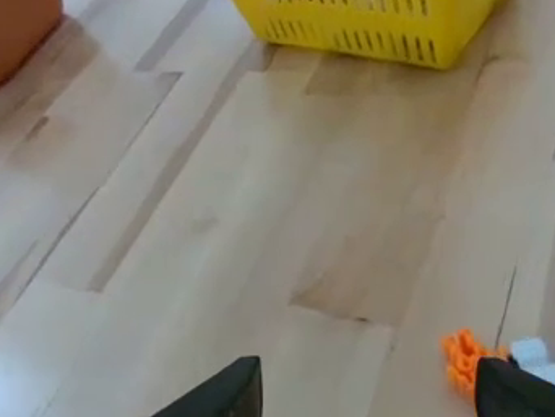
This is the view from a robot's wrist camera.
Q: So is the yellow bin near x=409, y=26 left of the fingers, or right of them? Reply in plain English.
A: My answer: right.
Q: I'd like to know the vertical offset, gripper frame, from my fingers' line to the yellow bin near x=409, y=26. Reply in plain English.
A: Shift 0.087 m up to line up.
Q: How much more forward travel do the fingers need to be level with the yellow bin near x=409, y=26? Reply in plain English.
A: 0.172 m or so.
